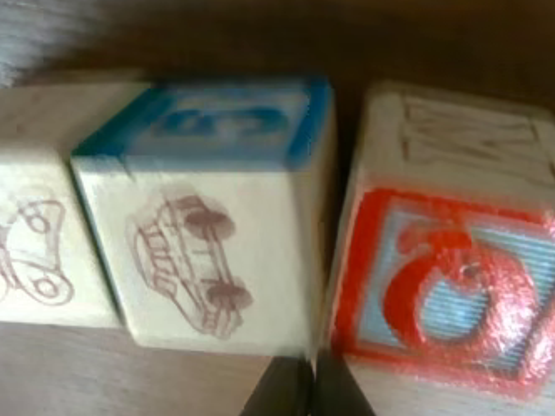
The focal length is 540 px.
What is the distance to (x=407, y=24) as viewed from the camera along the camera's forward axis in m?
0.079

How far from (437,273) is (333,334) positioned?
18 millimetres

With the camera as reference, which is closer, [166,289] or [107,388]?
[166,289]

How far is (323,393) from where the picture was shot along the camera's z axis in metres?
0.075

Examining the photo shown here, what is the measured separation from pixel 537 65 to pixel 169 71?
59 millimetres

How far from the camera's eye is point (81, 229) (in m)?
0.076

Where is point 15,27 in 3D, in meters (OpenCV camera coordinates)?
(-0.045, -0.031, 0.093)

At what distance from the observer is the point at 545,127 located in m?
0.078

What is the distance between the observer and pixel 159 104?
8.4cm

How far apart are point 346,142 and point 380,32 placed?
19 millimetres

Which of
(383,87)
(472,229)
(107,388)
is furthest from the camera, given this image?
(107,388)

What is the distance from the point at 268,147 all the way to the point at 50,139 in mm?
30

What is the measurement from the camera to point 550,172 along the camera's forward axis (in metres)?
0.067

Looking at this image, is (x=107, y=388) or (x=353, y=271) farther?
(x=107, y=388)

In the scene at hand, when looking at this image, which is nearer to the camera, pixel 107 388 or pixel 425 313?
pixel 425 313

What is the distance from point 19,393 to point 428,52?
137 millimetres

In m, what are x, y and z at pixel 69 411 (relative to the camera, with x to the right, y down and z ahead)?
(-0.055, 0.054, 0.151)

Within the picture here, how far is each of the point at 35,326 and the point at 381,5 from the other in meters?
0.109

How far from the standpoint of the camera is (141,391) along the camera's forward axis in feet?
0.458

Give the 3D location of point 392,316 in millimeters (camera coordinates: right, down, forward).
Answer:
(15, 14, 73)

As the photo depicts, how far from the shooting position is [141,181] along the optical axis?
69 millimetres

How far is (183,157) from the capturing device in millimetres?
68

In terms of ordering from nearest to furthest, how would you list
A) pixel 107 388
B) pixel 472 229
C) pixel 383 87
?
pixel 472 229
pixel 383 87
pixel 107 388
